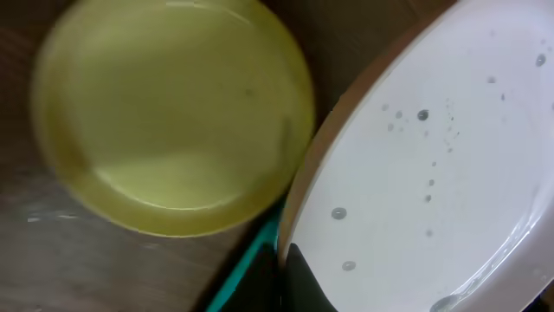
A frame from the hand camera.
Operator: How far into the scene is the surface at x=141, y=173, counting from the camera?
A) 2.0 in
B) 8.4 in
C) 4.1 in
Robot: B)
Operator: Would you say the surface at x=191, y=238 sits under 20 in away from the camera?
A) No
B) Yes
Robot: B)
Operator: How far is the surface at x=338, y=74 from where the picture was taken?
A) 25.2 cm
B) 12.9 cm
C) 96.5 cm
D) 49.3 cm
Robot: A)
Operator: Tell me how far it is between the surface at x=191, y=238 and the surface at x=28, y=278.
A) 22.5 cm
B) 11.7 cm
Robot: B)
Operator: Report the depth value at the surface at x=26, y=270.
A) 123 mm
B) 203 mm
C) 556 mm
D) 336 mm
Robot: B)
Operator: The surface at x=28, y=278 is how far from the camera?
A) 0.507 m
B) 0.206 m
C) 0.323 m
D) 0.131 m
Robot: B)
